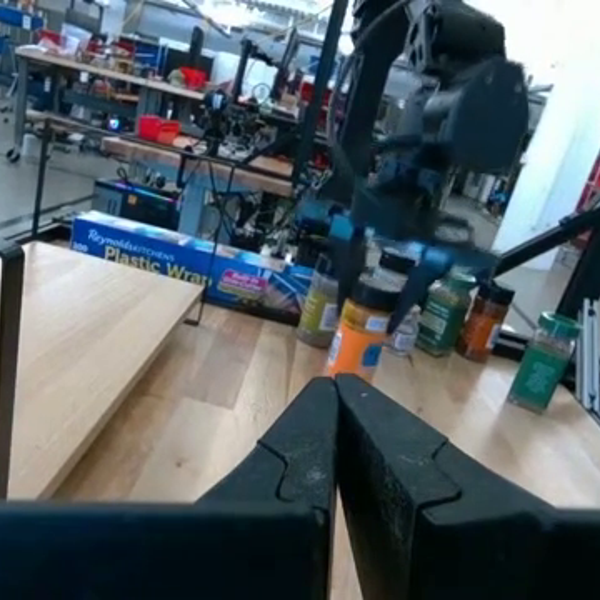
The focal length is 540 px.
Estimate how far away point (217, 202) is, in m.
2.04
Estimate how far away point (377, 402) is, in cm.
8.8
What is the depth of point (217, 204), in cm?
207.7
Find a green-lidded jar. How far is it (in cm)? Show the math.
Position in the image: (544, 365)
Opposite edges: (526, 407), (562, 317)
Apparent size = √((562 − 526)² + (407 − 317)²) = 97 px
True size ≈ 10.4 cm
Depth = focal length × true size / apparent size = 540 × 10.4 / 97 = 57.9 cm
